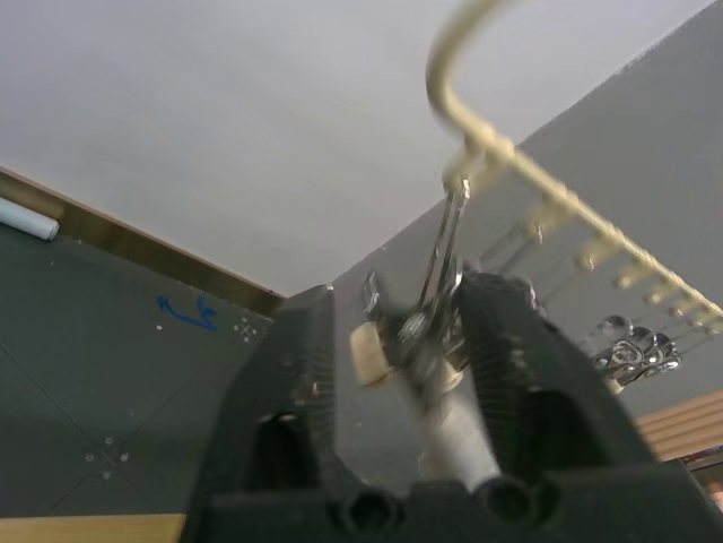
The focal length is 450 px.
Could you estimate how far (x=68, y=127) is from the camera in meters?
0.792

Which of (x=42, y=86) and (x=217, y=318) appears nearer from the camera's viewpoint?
(x=42, y=86)

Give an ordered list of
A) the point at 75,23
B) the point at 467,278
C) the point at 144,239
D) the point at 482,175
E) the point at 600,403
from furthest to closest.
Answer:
the point at 144,239
the point at 75,23
the point at 482,175
the point at 467,278
the point at 600,403

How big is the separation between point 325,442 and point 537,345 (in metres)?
0.040

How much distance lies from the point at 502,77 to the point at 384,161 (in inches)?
11.08

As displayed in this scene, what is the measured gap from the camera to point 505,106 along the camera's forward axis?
0.899 meters

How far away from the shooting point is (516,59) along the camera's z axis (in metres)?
0.827

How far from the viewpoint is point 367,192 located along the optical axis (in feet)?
3.382

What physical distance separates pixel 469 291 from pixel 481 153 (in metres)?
0.056

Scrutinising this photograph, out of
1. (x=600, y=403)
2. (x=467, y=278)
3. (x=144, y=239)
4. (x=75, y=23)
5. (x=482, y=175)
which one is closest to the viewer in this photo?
(x=600, y=403)

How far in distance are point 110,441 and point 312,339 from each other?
0.847 meters

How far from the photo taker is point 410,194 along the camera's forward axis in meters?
1.060

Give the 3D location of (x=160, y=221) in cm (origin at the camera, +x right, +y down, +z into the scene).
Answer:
(-44.5, -10.4, 97.8)

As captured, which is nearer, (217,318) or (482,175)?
(482,175)

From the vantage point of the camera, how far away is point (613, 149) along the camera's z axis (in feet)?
2.648

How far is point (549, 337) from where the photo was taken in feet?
0.259

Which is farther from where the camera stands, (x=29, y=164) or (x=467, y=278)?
(x=29, y=164)

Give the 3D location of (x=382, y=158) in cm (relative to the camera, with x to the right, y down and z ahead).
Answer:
(4.1, -23.6, 96.4)

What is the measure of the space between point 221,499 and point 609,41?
40.08 inches

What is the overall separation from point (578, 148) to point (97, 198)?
0.959 meters

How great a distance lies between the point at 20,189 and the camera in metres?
0.837

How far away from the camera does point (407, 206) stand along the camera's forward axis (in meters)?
1.092

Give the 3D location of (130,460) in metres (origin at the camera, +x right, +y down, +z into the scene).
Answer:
(-0.402, 0.331, 0.763)
